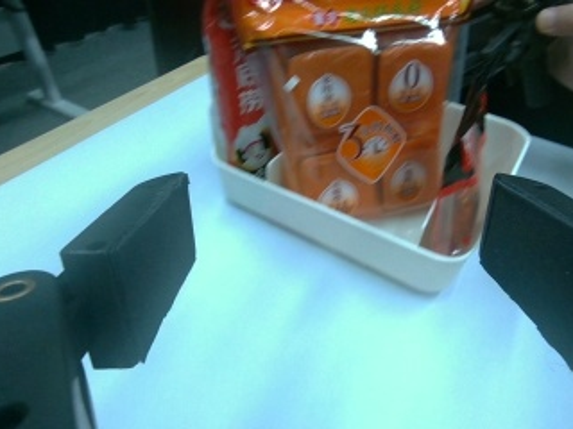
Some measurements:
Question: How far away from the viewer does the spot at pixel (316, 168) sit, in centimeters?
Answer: The spot at pixel (316, 168) sits about 30.0 cm away.

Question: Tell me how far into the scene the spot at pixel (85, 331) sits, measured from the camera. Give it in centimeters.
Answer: That's 7.4 cm.

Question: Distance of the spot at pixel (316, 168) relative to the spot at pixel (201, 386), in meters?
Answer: About 0.171 m apart.

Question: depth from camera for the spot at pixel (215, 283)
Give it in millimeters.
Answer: The depth is 301 mm.

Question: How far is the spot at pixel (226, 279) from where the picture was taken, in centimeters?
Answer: Approximately 30.4 cm.

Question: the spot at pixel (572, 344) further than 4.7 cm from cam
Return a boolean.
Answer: True

